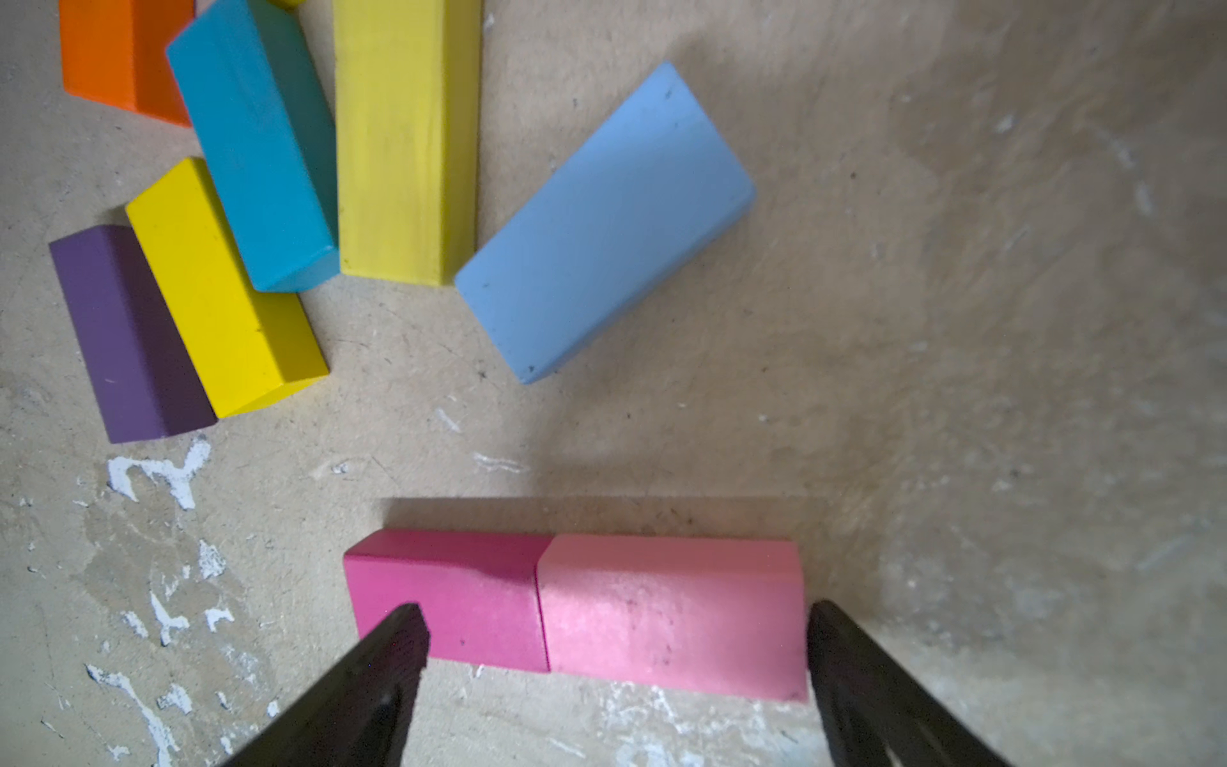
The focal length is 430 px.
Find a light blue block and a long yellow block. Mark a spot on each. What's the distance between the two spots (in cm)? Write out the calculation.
Light blue block: pixel (603, 227), depth ~ 8.8 cm
Long yellow block: pixel (406, 132), depth ~ 9.6 cm
Difference in the image plane ~ 4.9 cm
Depth difference = 9.6 - 8.8 = 0.8 cm
Straight-line distance = sqrt(difference in the image plane**2 + depth difference**2) = sqrt(4.9**2 + 0.8**2) = 5.0 cm
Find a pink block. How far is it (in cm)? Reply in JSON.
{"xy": [670, 618], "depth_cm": 9.6}
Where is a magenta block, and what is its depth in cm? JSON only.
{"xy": [450, 599], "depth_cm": 11.2}
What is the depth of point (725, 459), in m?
0.10
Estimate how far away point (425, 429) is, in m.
0.12
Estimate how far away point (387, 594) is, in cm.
11.8
